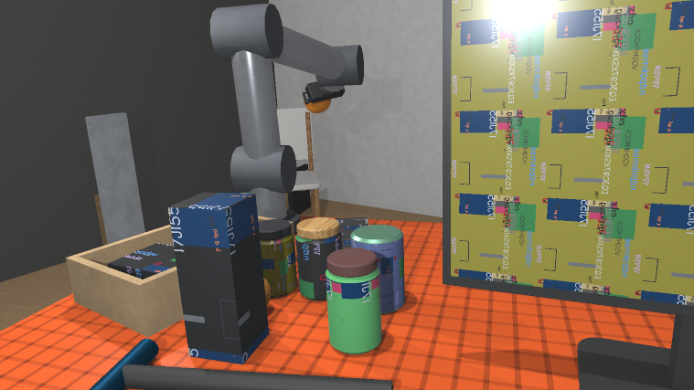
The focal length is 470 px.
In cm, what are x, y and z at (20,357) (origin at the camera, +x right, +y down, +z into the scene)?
(-41.2, 20.5, 59.4)

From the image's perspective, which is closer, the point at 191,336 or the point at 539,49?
the point at 539,49

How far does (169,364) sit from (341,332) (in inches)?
8.25

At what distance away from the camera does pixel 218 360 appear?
566 millimetres

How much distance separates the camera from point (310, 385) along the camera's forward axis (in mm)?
478

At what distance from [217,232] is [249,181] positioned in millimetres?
454

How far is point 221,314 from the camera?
54.7cm

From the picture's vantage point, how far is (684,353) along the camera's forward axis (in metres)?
0.456

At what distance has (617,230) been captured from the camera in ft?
1.456

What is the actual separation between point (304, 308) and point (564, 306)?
0.363m

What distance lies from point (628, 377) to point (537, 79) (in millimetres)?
318

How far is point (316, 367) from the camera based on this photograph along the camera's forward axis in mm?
545

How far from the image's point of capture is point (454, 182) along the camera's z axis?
0.494 metres

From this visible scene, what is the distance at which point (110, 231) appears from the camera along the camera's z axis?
200.3cm

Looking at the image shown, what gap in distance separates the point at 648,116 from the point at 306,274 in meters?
0.467

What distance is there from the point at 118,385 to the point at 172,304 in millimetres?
161

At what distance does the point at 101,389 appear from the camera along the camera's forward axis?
48.3 cm

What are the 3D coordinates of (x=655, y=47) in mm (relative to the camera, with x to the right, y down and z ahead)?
(259, -125, 398)

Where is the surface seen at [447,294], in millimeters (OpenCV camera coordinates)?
(150, 149, 707)
